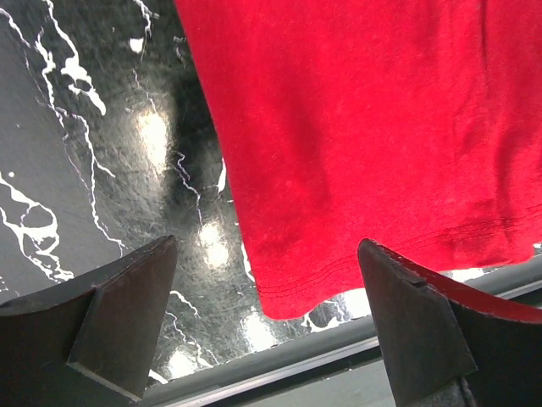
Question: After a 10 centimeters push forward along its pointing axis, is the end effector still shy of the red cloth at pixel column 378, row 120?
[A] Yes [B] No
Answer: B

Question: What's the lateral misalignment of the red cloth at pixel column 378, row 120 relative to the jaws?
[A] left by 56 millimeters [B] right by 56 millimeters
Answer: B

